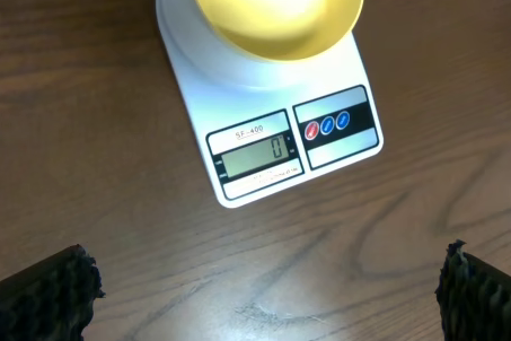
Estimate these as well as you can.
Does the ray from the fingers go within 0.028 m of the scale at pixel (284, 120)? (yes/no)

No.

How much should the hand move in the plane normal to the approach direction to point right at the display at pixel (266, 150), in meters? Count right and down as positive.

-0.003, 0.062

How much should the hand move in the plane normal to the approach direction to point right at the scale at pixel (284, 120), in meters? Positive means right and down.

0.011, 0.041

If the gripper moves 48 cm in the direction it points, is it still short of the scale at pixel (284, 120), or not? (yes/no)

No.

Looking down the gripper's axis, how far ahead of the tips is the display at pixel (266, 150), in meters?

0.189

